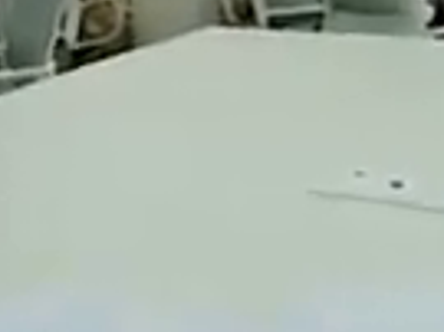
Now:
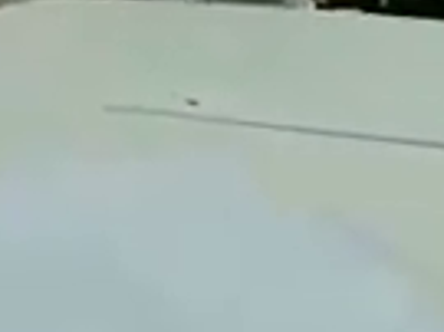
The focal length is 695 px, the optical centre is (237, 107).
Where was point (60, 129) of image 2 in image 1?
[262, 225]
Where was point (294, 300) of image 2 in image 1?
out of view
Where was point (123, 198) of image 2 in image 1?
[347, 323]
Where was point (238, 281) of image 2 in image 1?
out of view
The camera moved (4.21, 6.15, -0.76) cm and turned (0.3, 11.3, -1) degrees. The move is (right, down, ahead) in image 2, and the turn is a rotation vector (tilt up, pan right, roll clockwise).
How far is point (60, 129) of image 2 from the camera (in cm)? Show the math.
Same point in image 1: (262, 225)
Lens distortion: small
With the camera's turn undone = (262, 225) rotated by (-0.3, -11.3, 1) degrees = (122, 230)
Shift in y = 230 - 129 = 101 px
Pixels from centre = 230 - 107 = 123 px
Depth = (focal length * move down - pixels from centre * move ahead) / shift = (695 * 6.15 - 123 * (-0.76)) / 101 = (4274.25 - (-93.48)) / 101 = 4367.73 / 101 = 43.2 cm
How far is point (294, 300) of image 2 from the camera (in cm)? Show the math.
Same point in image 1: out of view, so can't triangulate
Estimated depth ~ 24.2 cm
